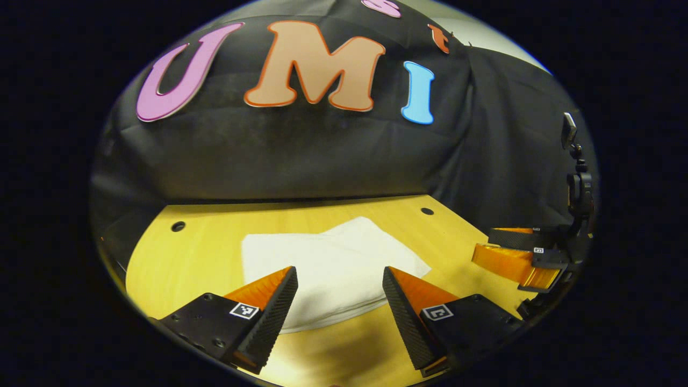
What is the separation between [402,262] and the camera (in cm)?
28.8

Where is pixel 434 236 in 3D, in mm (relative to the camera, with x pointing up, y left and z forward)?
(-124, -251, 422)

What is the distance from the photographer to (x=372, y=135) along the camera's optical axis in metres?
0.429

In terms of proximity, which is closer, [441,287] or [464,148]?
[441,287]

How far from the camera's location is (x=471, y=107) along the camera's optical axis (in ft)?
1.744

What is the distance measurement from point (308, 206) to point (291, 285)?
0.414 meters

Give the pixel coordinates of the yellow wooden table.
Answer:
(188, 258)

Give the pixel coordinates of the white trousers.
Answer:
[328, 263]

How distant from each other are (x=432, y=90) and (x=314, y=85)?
41.4 centimetres

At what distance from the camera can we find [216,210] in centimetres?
43.1

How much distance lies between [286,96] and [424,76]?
452 millimetres

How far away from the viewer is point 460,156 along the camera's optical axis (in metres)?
0.646

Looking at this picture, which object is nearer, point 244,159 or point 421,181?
point 244,159

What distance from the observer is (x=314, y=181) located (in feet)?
1.453

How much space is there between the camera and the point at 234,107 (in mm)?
257

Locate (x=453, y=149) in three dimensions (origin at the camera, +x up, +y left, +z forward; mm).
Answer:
(230, -467, 602)

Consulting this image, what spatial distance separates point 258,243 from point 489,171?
0.890 meters

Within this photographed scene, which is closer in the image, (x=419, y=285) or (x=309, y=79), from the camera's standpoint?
(x=419, y=285)

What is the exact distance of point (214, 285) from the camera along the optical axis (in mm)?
215
